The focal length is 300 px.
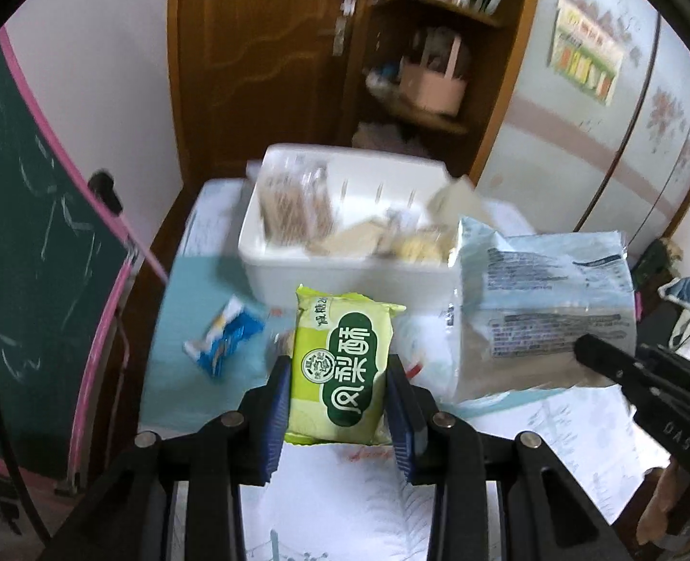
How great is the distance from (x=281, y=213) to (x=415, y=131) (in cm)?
117.3

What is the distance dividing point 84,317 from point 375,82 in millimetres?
1270

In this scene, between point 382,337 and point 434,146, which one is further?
point 434,146

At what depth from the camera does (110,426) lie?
659 mm

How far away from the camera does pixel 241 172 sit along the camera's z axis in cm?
148.9

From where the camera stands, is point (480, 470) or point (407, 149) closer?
point (480, 470)

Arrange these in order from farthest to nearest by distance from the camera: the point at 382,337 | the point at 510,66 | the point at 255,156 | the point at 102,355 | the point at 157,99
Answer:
the point at 255,156, the point at 157,99, the point at 102,355, the point at 510,66, the point at 382,337

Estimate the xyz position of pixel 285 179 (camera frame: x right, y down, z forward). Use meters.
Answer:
(-0.069, -0.119, 0.328)

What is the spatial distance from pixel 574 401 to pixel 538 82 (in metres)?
0.936

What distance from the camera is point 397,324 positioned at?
13.22 inches

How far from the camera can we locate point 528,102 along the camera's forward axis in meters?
0.704

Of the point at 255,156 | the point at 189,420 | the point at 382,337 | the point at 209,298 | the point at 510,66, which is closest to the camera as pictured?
the point at 382,337

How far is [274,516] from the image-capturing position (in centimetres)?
18.4

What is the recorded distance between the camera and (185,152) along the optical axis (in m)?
1.325

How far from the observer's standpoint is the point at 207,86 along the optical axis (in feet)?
3.572

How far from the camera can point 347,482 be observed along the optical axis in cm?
21.4

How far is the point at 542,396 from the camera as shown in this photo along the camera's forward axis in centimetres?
29.0

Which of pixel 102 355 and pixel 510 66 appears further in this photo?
pixel 102 355

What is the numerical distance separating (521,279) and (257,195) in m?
0.291

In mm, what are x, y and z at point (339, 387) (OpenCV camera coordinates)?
(-2, 38, 102)

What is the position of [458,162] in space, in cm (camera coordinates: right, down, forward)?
(41.4, -42.8, 95.6)

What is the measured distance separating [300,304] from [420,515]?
0.758 feet

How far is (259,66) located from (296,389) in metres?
1.464
